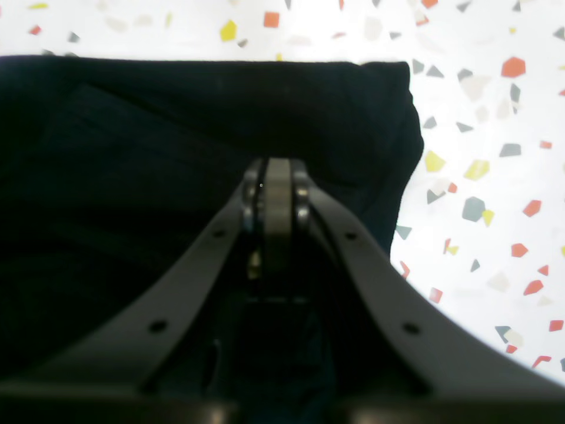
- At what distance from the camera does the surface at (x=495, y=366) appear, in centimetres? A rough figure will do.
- 5 centimetres.
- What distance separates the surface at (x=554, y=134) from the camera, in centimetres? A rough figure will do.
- 18 centimetres.
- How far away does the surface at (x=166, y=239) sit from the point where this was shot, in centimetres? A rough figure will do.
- 18 centimetres.
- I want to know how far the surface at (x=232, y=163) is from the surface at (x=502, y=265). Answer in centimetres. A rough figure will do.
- 17 centimetres.
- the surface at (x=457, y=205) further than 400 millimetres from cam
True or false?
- False.
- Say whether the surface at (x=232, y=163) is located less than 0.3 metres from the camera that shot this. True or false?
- True.
